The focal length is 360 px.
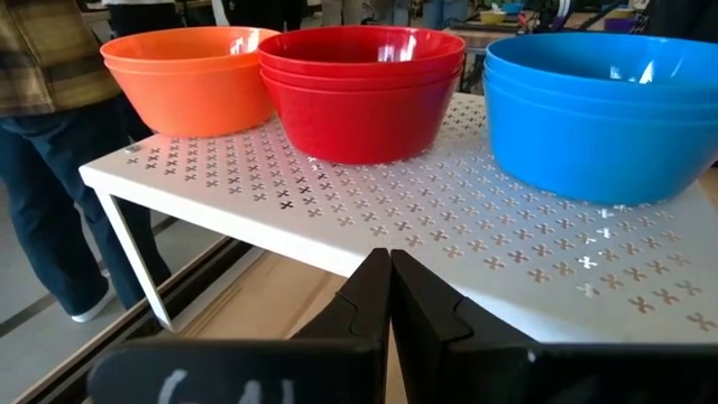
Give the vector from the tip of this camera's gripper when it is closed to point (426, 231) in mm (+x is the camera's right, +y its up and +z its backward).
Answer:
(19, 7, -51)

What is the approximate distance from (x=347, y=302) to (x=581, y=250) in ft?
0.401

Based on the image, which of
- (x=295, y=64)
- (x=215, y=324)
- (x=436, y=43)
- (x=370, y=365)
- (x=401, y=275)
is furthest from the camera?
(x=215, y=324)

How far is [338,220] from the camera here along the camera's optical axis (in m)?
0.169

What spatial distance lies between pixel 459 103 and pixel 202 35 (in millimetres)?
223

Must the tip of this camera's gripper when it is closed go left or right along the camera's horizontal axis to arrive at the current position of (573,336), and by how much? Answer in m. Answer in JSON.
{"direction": "right", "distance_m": 0.061}

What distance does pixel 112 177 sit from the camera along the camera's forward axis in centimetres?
21.0

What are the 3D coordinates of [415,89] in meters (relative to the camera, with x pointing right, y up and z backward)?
(0.027, 0.058, -0.182)

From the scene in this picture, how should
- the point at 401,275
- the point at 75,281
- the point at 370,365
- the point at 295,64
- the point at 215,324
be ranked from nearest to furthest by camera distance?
the point at 370,365 < the point at 401,275 < the point at 295,64 < the point at 215,324 < the point at 75,281

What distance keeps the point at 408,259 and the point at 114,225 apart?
9.08 inches

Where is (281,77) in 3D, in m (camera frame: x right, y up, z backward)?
(-0.042, 0.066, -0.189)

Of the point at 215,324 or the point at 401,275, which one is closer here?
the point at 401,275

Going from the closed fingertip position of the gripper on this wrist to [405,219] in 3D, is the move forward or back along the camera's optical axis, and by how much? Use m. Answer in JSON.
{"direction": "forward", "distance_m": 0.060}

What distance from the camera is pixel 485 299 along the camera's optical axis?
13.1 centimetres

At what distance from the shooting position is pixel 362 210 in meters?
0.176

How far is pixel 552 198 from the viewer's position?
18.3cm

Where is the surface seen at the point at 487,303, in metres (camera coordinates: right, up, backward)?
(0.045, -0.035, -0.130)

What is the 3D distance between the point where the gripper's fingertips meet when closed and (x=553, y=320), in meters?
0.060

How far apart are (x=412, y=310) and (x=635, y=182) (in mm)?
136

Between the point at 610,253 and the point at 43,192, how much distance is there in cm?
133.9

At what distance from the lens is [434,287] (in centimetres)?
7.9

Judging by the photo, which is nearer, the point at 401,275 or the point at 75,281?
the point at 401,275

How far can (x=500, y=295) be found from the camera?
0.428 ft

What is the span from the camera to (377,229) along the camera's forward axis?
0.535ft

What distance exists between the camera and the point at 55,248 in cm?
112.2

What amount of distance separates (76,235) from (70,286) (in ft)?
0.612

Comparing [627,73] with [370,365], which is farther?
[627,73]
